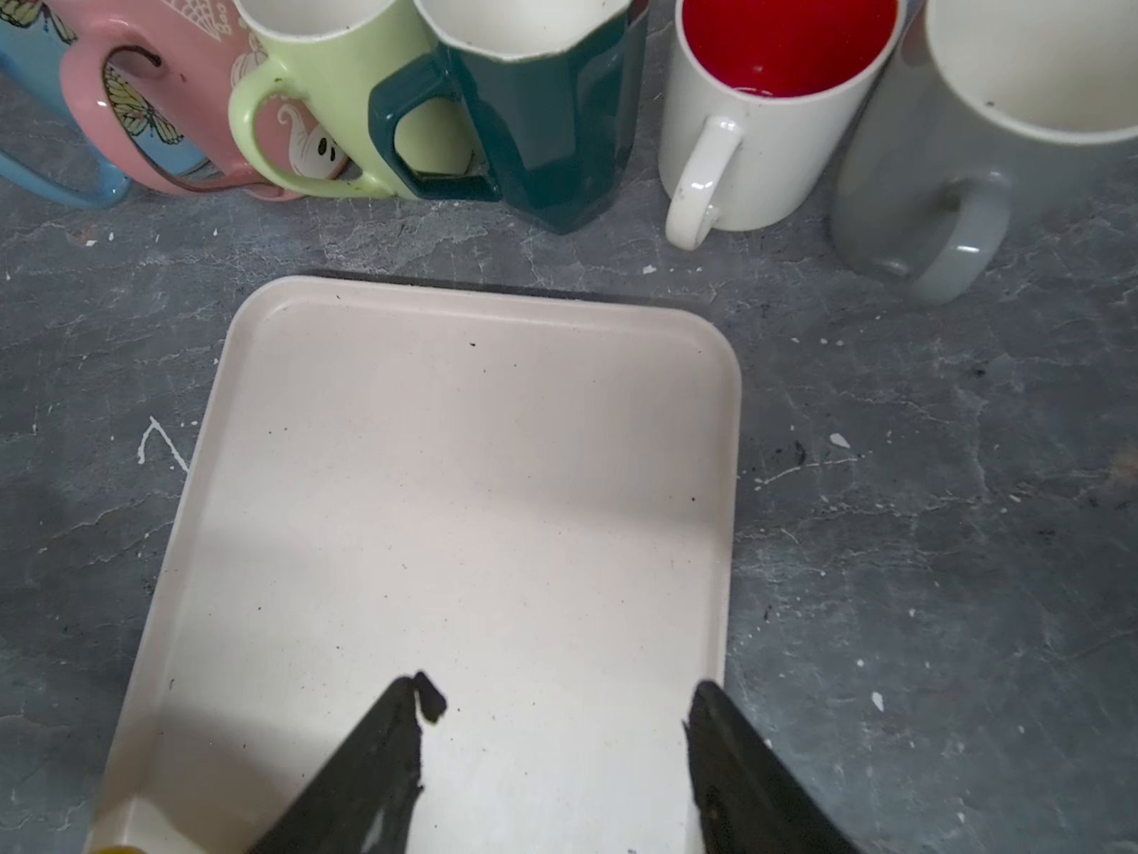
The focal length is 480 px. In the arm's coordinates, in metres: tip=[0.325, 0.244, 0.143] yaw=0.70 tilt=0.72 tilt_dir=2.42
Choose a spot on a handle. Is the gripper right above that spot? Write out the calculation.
Handle: at (420, 81)
Spot straight below the gripper: (584, 617)
Offset right in the image ≈ -0.050 m
Offset up in the image ≈ 0.182 m
Image right, in the arm's axes = (cos(yaw), sin(yaw)) = (cos(0.70), sin(0.70)) = (0.765, 0.644)
Image up, in the arm's axes = (-sin(yaw), cos(yaw)) = (-0.644, 0.765)
Move = offset right × image right + offset up × image up = -0.050 × (0.765, 0.644) + 0.182 × (-0.644, 0.765) = (-0.155, 0.107) m
Target = tip + move = (0.325, 0.244) + (-0.155, 0.107) = (0.170, 0.351) m
Distance to move = √((-0.155)² + 0.107²) = 0.188 m
Lined up (within 0.02 m)? 0.188 ≥ 0.02, so no
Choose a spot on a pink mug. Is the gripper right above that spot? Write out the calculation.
Pink mug: at (183, 48)
Spot straight below the gripper: (584, 617)
Offset right in the image ≈ -0.154 m
Offset up in the image ≈ 0.215 m
Image right, in the arm's axes = (cos(yaw), sin(yaw)) = (cos(0.70), sin(0.70)) = (0.765, 0.644)
Image up, in the arm's axes = (-sin(yaw), cos(yaw)) = (-0.644, 0.765)
Move = offset right × image right + offset up × image up = -0.154 × (0.765, 0.644) + 0.215 × (-0.644, 0.765) = (-0.256, 0.065) m
Target = tip + move = (0.325, 0.244) + (-0.256, 0.065) = (0.069, 0.309) m
Distance to move = √((-0.256)² + 0.065²) = 0.264 m
Lined up (within 0.02 m)? 0.264 ≥ 0.02, so no
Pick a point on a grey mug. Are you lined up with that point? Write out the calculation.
Grey mug: at (1003, 146)
Spot straight below the gripper: (584, 617)
Offset right in the image ≈ 0.136 m
Offset up in the image ≈ 0.138 m
Image right, in the arm's axes = (cos(yaw), sin(yaw)) = (cos(0.70), sin(0.70)) = (0.765, 0.644)
Image up, in the arm's axes = (-sin(yaw), cos(yaw)) = (-0.644, 0.765)
Move = offset right × image right + offset up × image up = 0.136 × (0.765, 0.644) + 0.138 × (-0.644, 0.765) = (0.015, 0.193) m
Target = tip + move = (0.325, 0.244) + (0.015, 0.193) = (0.340, 0.437) m
Distance to move = √(0.015² + 0.193²) = 0.194 m
Lined up (within 0.02 m)? 0.194 ≥ 0.02, so no
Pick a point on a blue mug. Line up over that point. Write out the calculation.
Blue mug: at (12, 37)
Spot straight below the gripper: (584, 617)
Offset right in the image ≈ -0.245 m
Offset up in the image ≈ 0.238 m
Image right, in the arm's axes = (cos(yaw), sin(yaw)) = (cos(0.70), sin(0.70)) = (0.765, 0.644)
Image up, in the arm's axes = (-sin(yaw), cos(yaw)) = (-0.644, 0.765)
Move = offset right × image right + offset up × image up = -0.245 × (0.765, 0.644) + 0.238 × (-0.644, 0.765) = (-0.341, 0.024) m
Target = tip + move = (0.325, 0.244) + (-0.341, 0.024) = (-0.016, 0.268) m
Distance to move = √((-0.341)² + 0.024²) = 0.342 m
Lined up before moving (within 0.02 m)? 0.342 ≥ 0.02, so no
